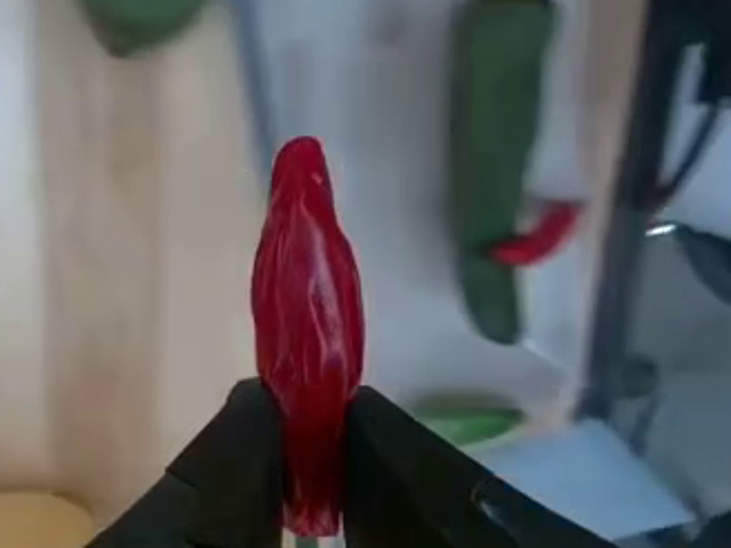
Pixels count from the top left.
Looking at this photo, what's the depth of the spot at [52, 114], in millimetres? Around 246 mm.
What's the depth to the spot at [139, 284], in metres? Around 0.273 m.
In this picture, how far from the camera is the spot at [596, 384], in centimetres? Around 34.3 cm.
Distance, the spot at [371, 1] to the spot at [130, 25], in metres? Around 0.096 m.
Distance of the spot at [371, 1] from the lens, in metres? Around 0.269 m.
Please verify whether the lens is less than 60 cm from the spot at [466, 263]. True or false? True.
